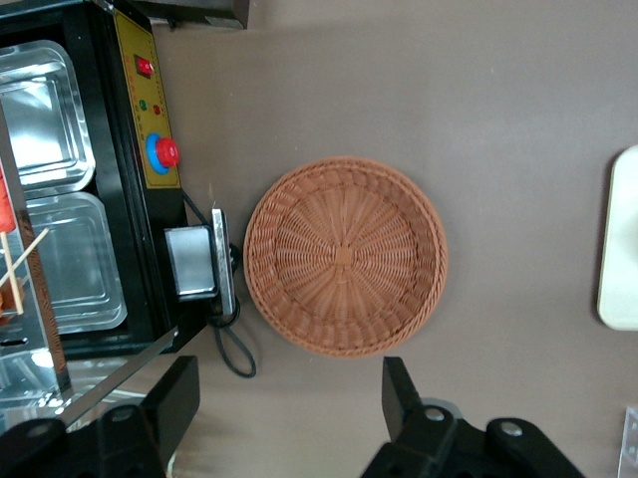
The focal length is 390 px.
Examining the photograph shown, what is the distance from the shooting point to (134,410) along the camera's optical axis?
11.1cm

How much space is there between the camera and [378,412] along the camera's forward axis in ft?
2.11

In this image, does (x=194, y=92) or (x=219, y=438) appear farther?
(x=219, y=438)

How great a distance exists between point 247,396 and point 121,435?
610 mm

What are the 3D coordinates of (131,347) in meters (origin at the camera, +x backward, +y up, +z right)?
(-0.535, -0.143, -0.265)

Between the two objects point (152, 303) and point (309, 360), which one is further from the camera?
point (309, 360)

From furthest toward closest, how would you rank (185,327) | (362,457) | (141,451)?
(362,457), (185,327), (141,451)

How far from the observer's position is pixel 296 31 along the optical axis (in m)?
0.56

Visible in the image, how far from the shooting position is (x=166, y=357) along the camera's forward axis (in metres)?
0.67

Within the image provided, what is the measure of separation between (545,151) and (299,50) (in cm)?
38.6

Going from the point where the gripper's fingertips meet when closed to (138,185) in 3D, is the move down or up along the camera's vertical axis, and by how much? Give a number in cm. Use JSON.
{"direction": "up", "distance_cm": 12.8}

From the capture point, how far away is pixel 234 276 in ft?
2.07

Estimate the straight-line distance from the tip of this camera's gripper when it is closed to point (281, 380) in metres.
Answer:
0.52

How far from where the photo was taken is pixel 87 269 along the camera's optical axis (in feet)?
1.78

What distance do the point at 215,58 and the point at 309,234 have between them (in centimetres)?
30.2

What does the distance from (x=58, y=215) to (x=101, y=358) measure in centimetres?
21.1

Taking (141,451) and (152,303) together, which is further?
(152,303)

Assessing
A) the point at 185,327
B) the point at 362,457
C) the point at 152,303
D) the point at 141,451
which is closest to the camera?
the point at 141,451

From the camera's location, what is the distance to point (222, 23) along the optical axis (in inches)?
22.06

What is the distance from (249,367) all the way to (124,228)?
309 mm

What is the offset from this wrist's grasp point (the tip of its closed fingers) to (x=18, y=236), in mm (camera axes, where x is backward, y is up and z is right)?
(-185, 59, -263)

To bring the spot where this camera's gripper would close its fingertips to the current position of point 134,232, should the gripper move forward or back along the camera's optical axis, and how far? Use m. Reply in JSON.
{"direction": "forward", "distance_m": 0.335}

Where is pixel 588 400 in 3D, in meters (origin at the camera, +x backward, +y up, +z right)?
(-0.600, -0.245, 0.416)

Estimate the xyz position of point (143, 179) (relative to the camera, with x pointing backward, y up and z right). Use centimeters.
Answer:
(-50.3, 8.4, -23.3)

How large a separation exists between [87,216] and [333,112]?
377 mm

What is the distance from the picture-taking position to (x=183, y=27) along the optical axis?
0.58 meters

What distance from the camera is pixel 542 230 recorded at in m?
0.57
